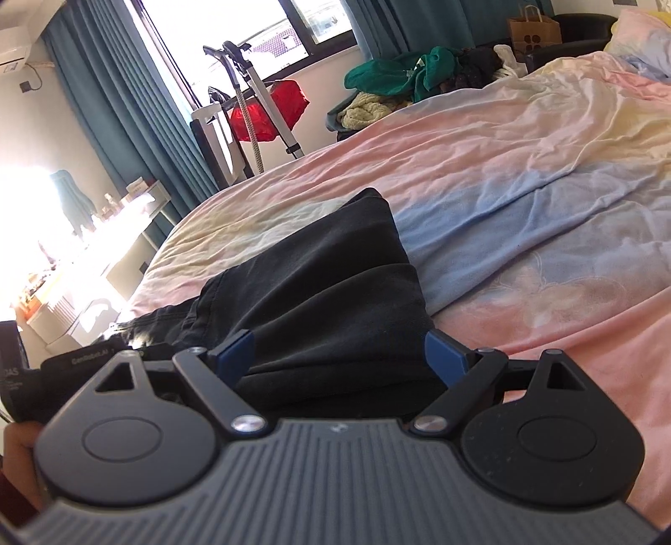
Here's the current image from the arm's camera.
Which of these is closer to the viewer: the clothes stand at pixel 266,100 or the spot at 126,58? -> clothes stand at pixel 266,100
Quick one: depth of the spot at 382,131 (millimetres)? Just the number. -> 620
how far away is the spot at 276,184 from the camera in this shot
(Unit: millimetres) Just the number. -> 650
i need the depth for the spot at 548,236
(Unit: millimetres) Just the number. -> 255
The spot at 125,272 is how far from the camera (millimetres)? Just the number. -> 1709
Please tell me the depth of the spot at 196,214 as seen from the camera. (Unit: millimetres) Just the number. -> 748
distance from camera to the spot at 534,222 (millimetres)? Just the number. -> 279
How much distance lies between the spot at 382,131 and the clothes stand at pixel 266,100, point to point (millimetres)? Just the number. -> 735
